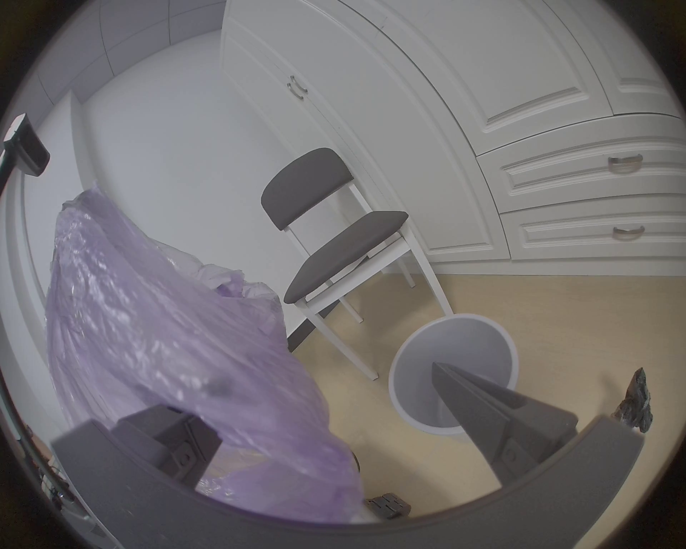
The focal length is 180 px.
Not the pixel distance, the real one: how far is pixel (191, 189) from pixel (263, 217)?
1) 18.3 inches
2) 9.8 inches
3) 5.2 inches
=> 1) 18.3 inches
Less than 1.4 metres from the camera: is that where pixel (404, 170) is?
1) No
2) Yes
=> 2) Yes
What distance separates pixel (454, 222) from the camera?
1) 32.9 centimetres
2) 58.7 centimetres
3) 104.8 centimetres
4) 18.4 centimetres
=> 2) 58.7 centimetres
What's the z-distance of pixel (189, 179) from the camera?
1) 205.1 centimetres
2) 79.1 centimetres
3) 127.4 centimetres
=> 2) 79.1 centimetres
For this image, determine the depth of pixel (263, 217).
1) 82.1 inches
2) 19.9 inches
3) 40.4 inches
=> 3) 40.4 inches
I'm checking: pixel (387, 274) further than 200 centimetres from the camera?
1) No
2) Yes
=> 1) No
